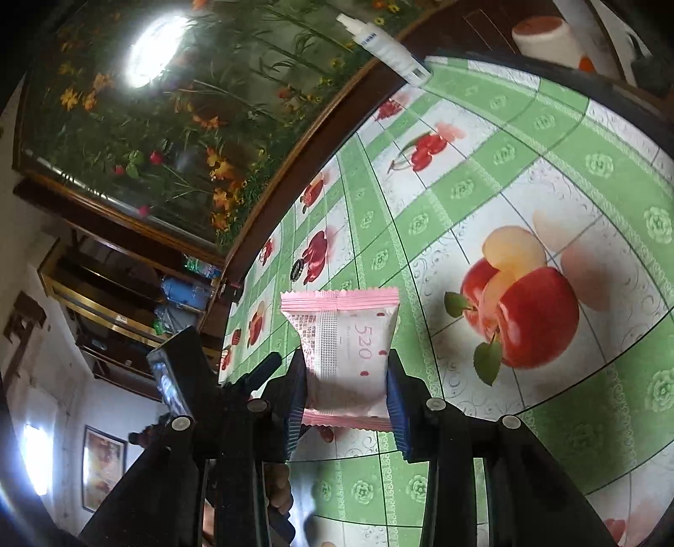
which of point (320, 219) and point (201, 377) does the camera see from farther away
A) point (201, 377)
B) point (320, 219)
B
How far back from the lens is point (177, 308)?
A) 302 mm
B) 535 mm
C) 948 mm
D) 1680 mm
D
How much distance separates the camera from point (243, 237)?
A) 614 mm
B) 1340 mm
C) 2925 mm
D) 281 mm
B
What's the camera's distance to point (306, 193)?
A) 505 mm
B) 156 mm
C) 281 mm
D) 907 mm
A
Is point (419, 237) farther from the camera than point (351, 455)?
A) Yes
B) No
A
